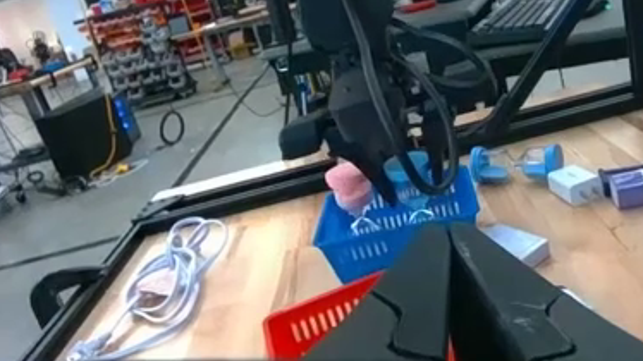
From the lens, pixel (171, 79) is about 202.5 in away.
Taking depth into account, pixel (42, 239) and pixel (621, 243) are 140.7 in apart.
The estimated depth of pixel (382, 263) from the camera is 20.2 in.
The distance between the lens and pixel (392, 282) is 3.1 in.
In the real scene, pixel (95, 12) and pixel (171, 79) are separated by 31.4 in, point to point.
Comparing how far pixel (42, 239) and pixel (533, 140) are from the camera, the nearer is pixel (533, 140).
The range from the camera to pixel (95, 12) is 191.0 in.
